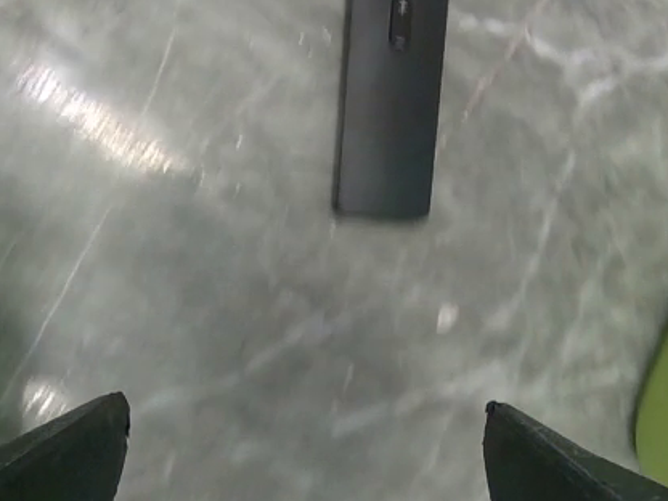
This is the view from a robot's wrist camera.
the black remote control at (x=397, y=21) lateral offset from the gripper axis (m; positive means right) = 0.030
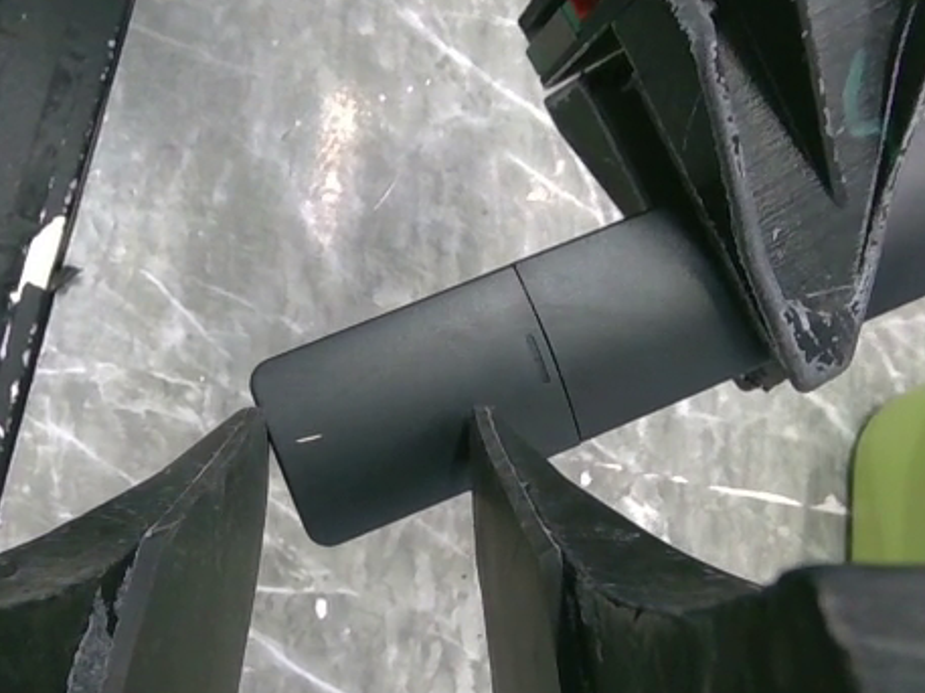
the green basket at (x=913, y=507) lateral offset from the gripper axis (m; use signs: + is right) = 0.261
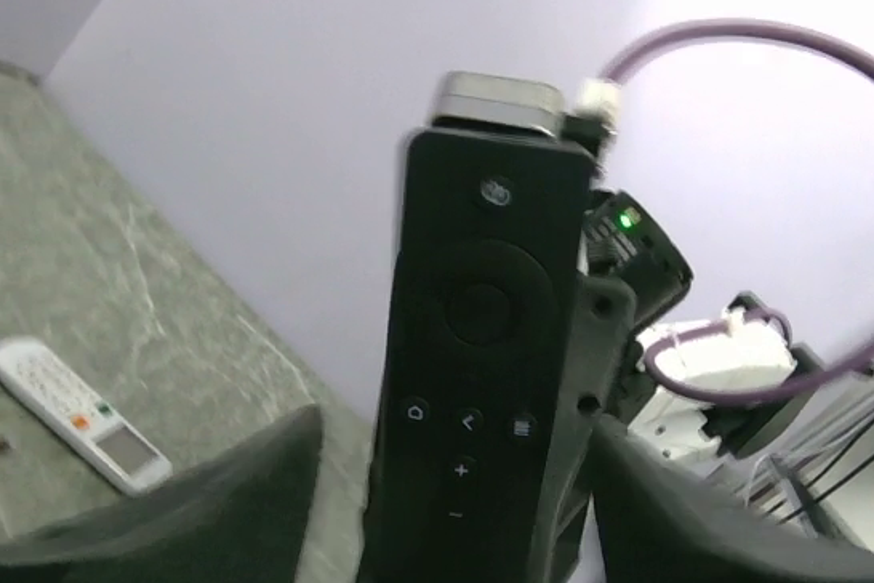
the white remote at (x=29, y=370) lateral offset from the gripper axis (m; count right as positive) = -0.314
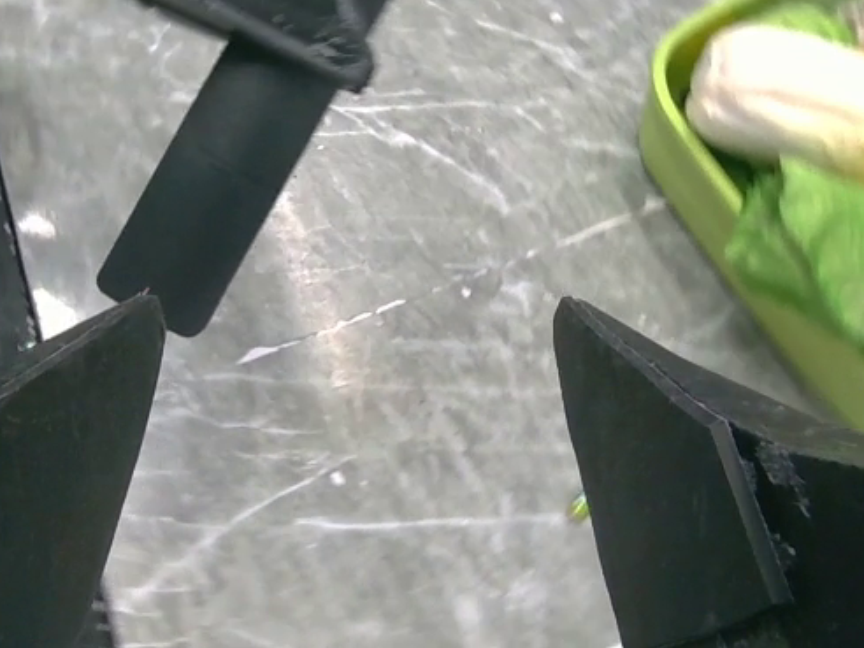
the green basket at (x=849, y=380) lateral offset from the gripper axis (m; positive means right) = 0.282
